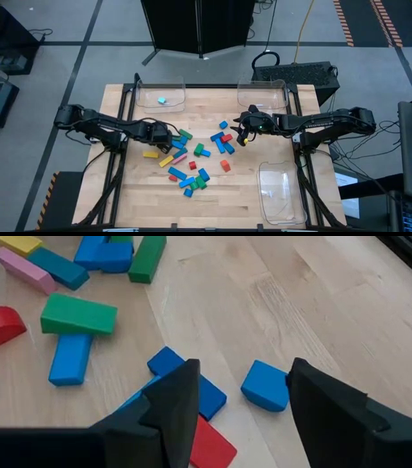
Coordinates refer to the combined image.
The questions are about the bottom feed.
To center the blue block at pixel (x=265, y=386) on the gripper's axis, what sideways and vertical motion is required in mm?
right 26, down 76
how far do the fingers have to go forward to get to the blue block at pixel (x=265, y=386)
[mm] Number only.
105
